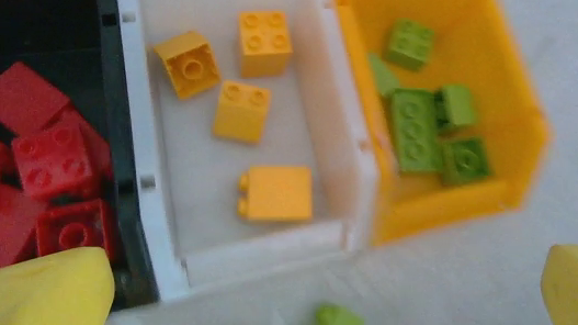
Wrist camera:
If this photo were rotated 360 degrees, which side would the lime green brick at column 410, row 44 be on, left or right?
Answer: Right.
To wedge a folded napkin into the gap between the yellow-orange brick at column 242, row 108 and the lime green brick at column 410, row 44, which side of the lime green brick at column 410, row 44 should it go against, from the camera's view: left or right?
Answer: Left.
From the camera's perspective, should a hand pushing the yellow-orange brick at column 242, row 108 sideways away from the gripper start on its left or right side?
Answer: Right.
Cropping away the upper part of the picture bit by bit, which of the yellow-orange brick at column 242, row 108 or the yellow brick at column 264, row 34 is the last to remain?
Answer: The yellow-orange brick.
